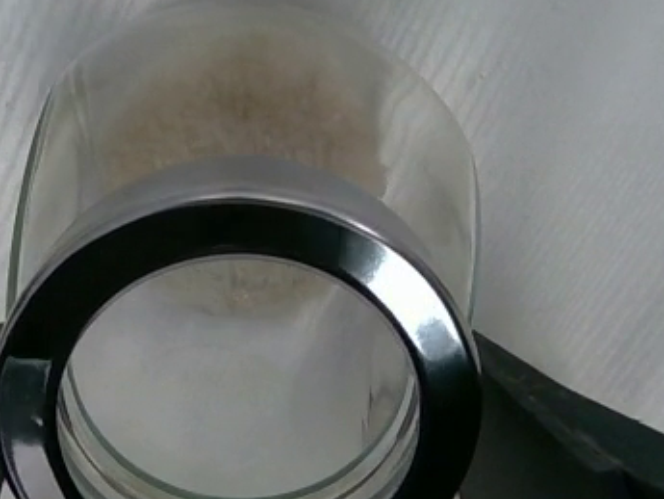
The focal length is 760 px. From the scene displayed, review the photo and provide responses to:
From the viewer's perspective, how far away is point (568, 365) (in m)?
0.236

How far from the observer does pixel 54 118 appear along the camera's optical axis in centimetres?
18.3

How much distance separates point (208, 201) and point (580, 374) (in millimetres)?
171

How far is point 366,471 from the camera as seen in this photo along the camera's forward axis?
124 millimetres

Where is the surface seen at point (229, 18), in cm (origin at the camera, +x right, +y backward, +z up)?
(-2.5, -18.1, 5.6)

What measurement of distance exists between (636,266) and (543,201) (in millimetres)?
37

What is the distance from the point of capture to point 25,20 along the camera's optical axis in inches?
6.89

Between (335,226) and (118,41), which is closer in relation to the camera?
(335,226)

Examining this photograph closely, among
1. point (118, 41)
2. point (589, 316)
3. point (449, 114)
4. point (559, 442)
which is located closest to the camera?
point (559, 442)

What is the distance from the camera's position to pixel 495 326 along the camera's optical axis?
0.227 meters

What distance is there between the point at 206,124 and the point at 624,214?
0.395 feet

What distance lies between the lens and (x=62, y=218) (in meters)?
0.189

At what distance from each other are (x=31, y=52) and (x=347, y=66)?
78 mm

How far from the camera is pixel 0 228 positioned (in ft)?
0.633

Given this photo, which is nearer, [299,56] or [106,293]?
[106,293]

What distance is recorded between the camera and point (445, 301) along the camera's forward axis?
0.364 feet

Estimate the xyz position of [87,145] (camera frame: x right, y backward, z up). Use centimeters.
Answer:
(-6.1, -18.4, 2.6)

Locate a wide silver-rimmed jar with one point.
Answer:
(233, 232)
